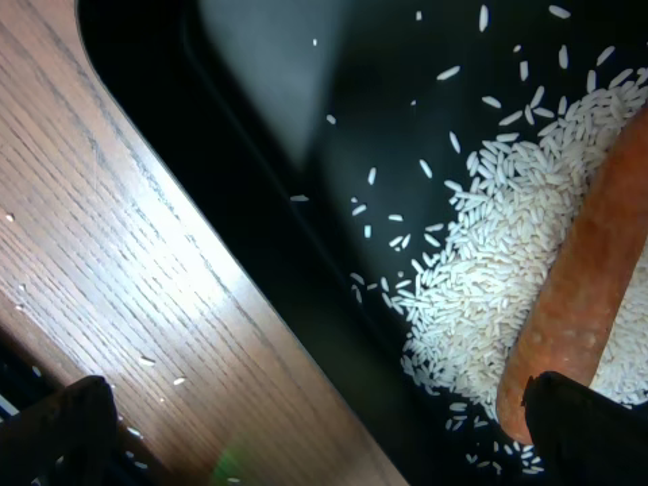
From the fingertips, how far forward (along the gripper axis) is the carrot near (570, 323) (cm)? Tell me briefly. 5 cm ahead.
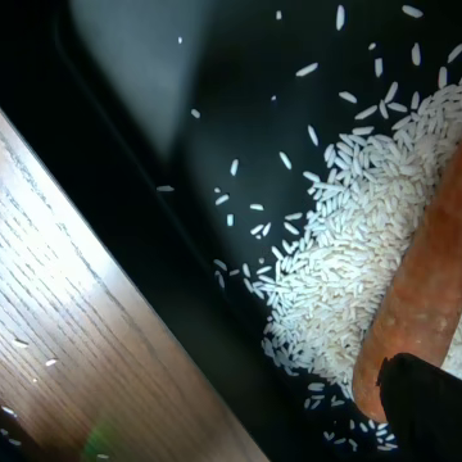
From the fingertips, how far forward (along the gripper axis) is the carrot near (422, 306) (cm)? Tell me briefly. 5 cm ahead.
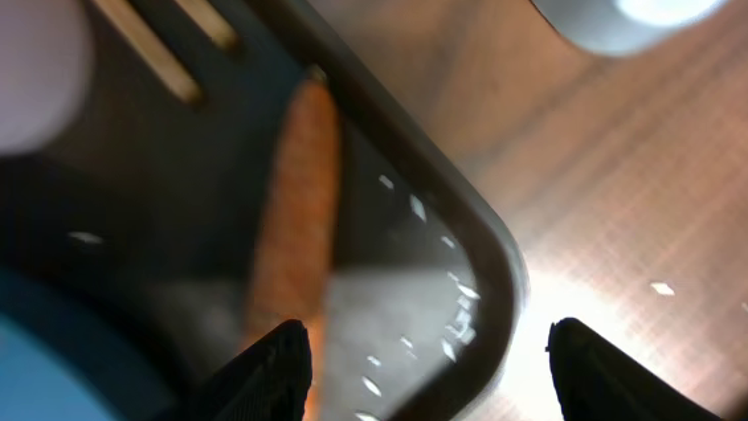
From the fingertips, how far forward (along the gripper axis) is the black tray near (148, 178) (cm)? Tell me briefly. 6 cm ahead.
